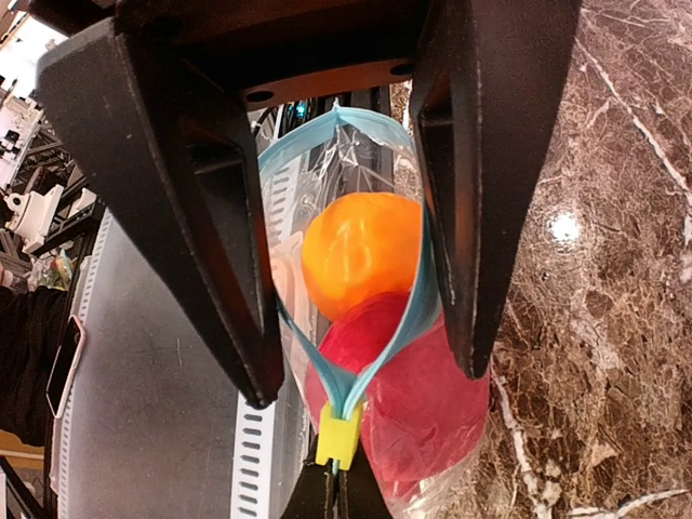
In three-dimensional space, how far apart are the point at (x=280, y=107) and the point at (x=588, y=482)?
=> ~426 millimeters.
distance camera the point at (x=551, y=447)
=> ~161 millimeters.
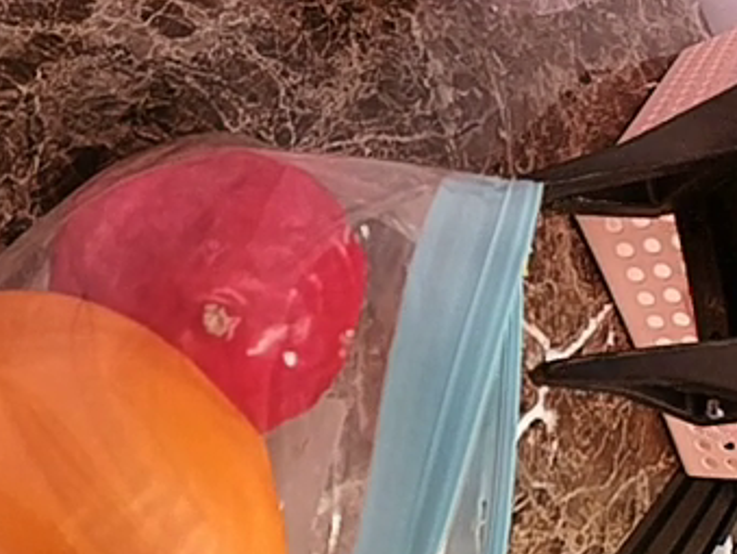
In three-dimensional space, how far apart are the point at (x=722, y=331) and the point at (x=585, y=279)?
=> ~151 millimeters.
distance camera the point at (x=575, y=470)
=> ~341 millimeters.
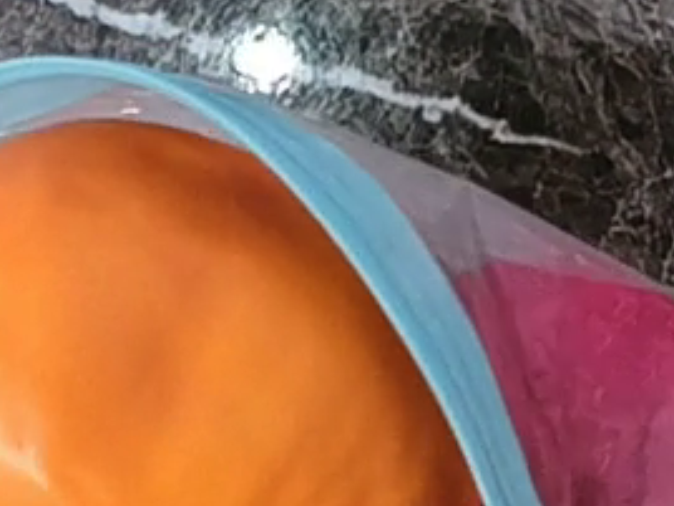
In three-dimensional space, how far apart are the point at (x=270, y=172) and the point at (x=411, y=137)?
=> ~118 millimeters.
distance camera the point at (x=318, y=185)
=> ~87 millimeters.
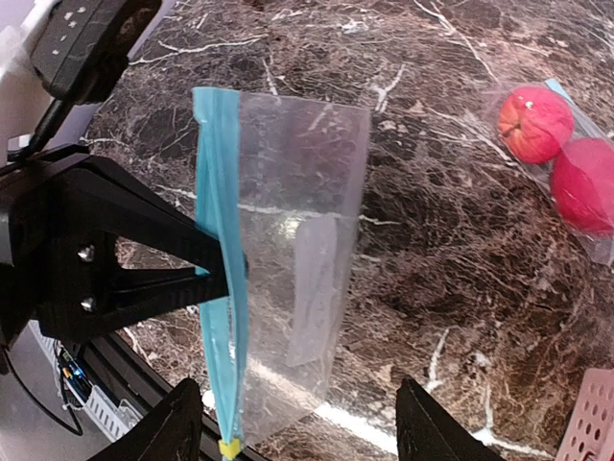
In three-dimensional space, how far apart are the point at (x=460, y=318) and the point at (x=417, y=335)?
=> ~37 millimeters.
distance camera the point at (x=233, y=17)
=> ~427 millimeters.
